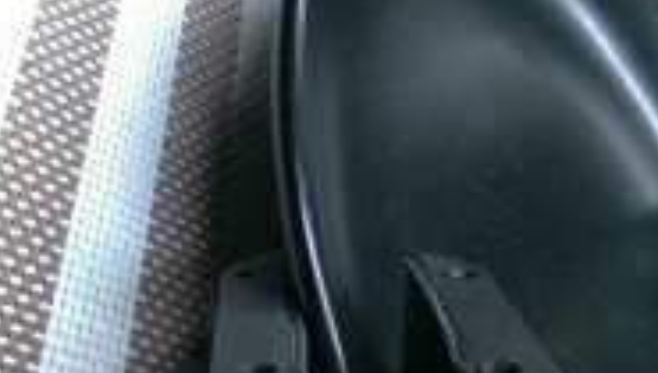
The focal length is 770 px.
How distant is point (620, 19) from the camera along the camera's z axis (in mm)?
233

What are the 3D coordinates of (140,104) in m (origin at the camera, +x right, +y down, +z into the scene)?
(-0.031, -0.013, 0.125)

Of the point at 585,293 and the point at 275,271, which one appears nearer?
the point at 275,271

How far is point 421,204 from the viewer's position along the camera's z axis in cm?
16.3

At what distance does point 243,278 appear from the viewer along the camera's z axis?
9.3 cm

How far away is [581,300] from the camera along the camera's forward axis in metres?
0.19

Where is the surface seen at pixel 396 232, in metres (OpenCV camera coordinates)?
(0.013, 0.009, 0.148)

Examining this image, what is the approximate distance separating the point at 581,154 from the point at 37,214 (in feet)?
0.52

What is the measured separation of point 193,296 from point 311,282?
21 mm

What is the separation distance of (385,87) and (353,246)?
0.171 feet

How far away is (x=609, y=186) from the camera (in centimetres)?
21.9

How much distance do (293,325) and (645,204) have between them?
170 mm

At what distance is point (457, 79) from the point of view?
0.624ft

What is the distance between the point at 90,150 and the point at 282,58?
0.03 metres

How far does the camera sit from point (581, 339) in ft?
0.60

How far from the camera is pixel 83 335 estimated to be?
10.1 cm

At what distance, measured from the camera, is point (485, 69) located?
201mm

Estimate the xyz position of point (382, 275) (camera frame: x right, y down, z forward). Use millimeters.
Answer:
(9, 16, 135)

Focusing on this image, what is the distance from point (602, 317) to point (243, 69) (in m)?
0.11
